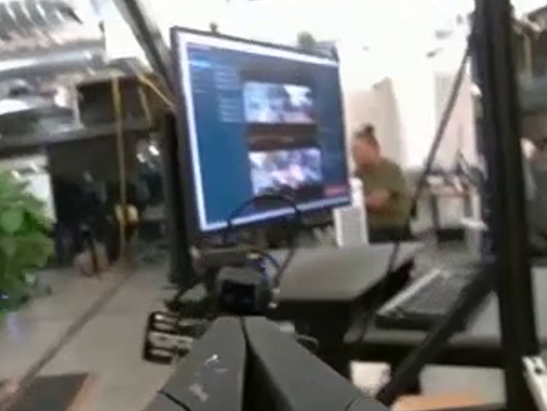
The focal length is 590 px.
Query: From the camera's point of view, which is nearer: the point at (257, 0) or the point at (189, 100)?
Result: the point at (189, 100)
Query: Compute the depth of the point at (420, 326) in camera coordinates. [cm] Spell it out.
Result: one hundred seven centimetres
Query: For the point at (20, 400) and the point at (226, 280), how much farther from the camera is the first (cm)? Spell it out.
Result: two hundred sixty-five centimetres
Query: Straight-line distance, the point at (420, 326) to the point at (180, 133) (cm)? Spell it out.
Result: fifty-six centimetres
